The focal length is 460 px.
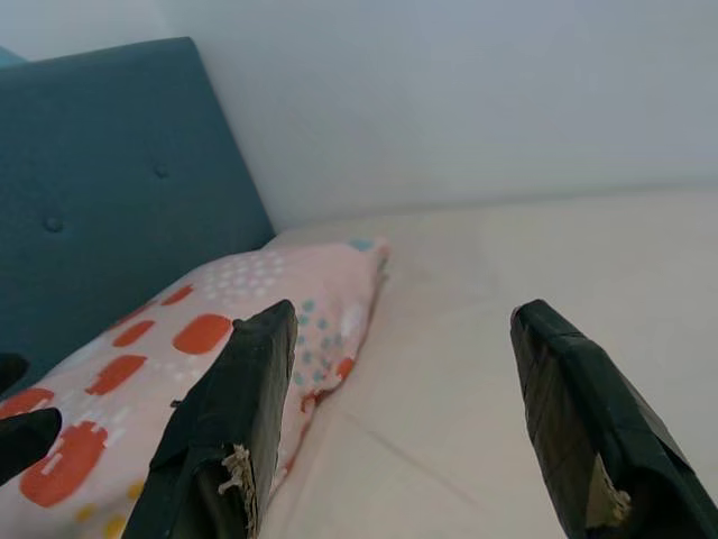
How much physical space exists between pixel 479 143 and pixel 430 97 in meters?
0.117

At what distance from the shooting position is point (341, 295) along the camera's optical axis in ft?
1.899

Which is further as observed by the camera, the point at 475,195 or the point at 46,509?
the point at 475,195

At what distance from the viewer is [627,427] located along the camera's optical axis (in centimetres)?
6.4

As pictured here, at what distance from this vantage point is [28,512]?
0.357m

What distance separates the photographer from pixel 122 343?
515 millimetres

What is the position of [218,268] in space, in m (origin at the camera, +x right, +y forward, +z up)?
(-0.190, 0.620, -0.004)

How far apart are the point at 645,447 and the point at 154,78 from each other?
92.1 centimetres

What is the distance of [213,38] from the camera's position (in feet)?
2.881

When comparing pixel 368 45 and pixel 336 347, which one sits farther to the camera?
pixel 368 45

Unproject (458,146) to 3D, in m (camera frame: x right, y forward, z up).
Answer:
(0.178, 0.815, 0.213)

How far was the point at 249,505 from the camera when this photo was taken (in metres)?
0.068

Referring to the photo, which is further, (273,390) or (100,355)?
(100,355)

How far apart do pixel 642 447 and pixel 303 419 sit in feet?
1.534

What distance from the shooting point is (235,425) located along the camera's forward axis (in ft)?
0.215

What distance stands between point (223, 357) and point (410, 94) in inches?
31.30

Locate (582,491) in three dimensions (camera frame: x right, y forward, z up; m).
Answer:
(0.034, 0.070, -0.034)

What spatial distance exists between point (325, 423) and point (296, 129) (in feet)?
1.985

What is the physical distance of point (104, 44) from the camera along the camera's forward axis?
2.703 ft

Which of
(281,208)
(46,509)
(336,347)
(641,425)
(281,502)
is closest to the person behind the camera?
(641,425)

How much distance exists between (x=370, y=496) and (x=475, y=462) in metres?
0.100

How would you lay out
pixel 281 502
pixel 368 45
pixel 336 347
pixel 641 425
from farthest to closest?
pixel 368 45, pixel 336 347, pixel 281 502, pixel 641 425

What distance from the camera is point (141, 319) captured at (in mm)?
554
